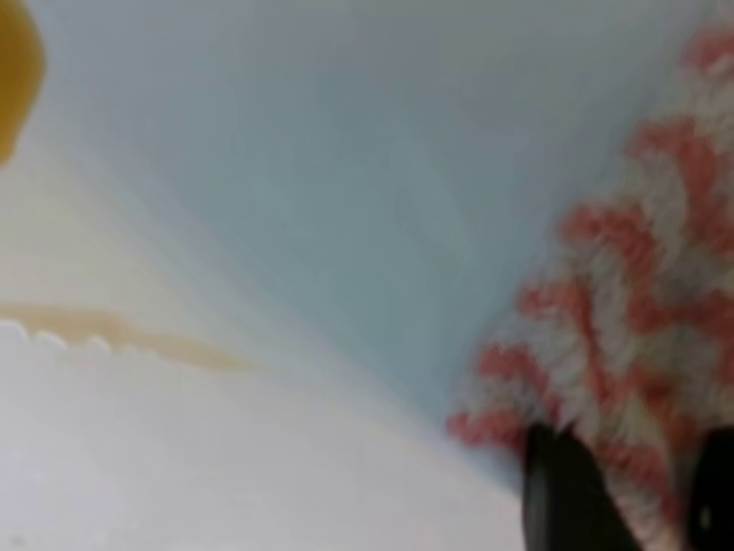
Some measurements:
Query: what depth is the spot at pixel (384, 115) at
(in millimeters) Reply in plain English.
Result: It's roughly 115 millimeters from the lens.
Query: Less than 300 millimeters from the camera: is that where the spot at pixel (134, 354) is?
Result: yes
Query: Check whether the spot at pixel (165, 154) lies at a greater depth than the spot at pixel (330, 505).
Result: no
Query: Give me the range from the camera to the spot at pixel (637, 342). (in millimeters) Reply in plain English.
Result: The camera is 130 millimeters from the spot at pixel (637, 342).
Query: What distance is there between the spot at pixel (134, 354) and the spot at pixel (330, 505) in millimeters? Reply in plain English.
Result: roughly 50 millimeters
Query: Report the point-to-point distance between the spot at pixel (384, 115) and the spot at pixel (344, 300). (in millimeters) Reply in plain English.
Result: Looks like 35 millimeters.
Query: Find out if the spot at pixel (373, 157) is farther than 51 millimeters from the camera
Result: yes
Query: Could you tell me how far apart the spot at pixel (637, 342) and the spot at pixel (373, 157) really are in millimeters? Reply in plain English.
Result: It's about 60 millimeters.
